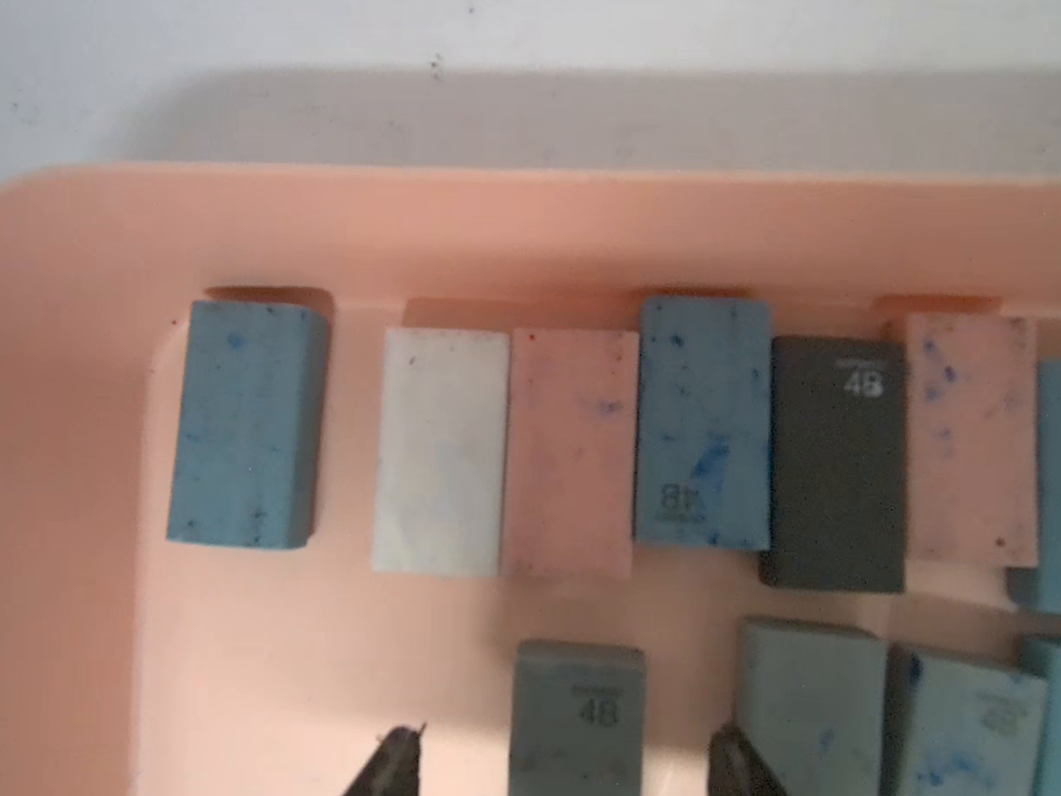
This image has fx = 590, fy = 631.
Suppose the salmon-pink storage box at 137,700 gets bumped rightward in the photo. Does that move it toward the centre?
Yes.
Which way should the wrist camera pan, right or left, to push the salmon-pink storage box at 137,700 out of the image soonest?
Right.
